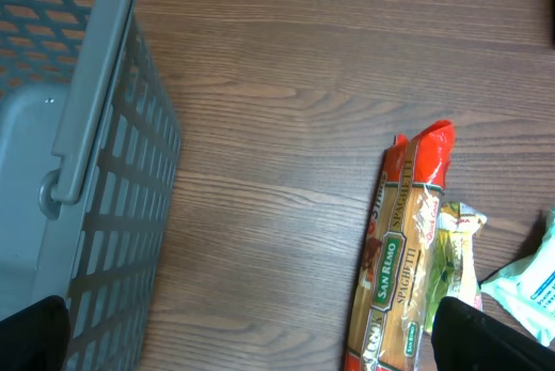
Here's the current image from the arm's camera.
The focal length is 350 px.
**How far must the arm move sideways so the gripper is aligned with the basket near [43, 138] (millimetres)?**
Estimate: 251 millimetres left.

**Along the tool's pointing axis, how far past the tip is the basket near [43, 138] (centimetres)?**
34.4 centimetres in the pointing direction.

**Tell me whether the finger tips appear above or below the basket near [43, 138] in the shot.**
The finger tips appear below the basket near [43, 138] in the shot.

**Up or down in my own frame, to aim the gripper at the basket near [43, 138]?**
It's down in the gripper's frame.

